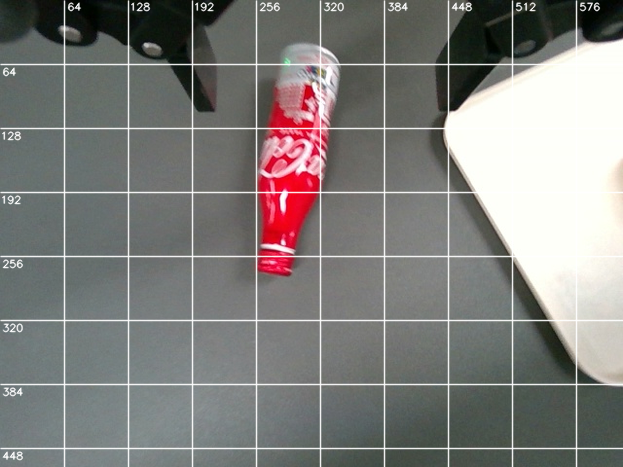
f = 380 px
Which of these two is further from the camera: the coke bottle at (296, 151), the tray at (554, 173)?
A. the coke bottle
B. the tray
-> B
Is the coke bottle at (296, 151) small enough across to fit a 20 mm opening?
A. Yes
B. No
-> B
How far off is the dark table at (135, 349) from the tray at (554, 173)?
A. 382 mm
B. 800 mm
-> A
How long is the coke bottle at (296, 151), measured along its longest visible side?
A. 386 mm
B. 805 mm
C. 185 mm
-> C
